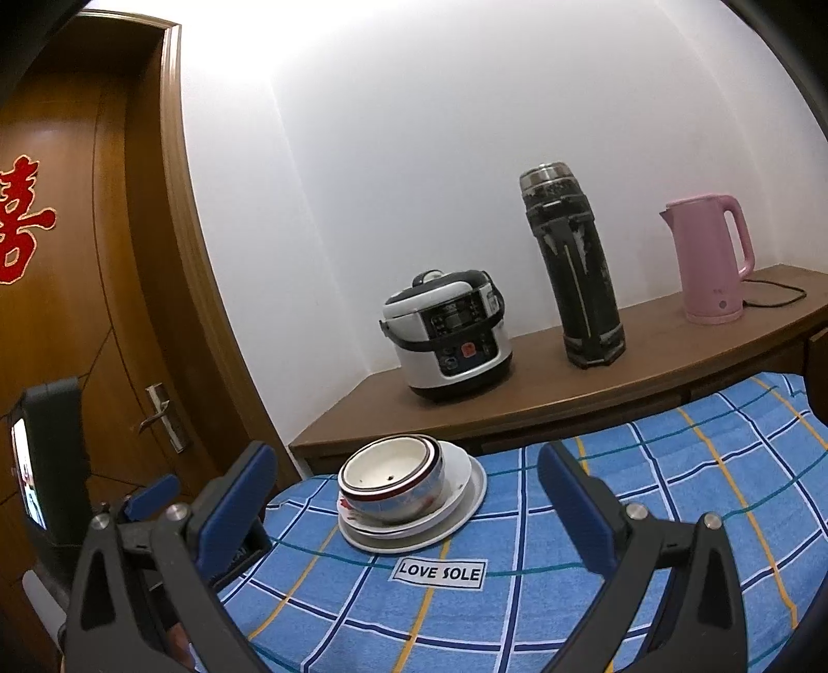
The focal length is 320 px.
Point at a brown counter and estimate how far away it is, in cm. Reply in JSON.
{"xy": [673, 356], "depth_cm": 35.9}
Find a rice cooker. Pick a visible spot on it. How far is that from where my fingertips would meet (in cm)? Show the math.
Where the fingertips would meet: pixel (406, 441), depth ~ 12.9 cm
Rice cooker: pixel (447, 341), depth ~ 50.3 cm
Forward = object depth - fingertip depth = 50.3 - 12.9 = 37.4 cm
Right of the fingertips ~ 6.8 cm
Down from the fingertips ~ -5.7 cm
Total distance = sqrt(forward**2 + right**2 + down**2) = sqrt(37.4**2 + 6.8**2 + (-5.7)**2) = 38.4 cm
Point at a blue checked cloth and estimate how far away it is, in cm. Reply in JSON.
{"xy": [646, 491], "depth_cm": 23.3}
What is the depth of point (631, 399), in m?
0.360
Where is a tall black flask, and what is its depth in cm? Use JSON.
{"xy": [575, 269], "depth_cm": 40.5}
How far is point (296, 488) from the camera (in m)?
0.500
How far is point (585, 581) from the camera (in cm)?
18.1
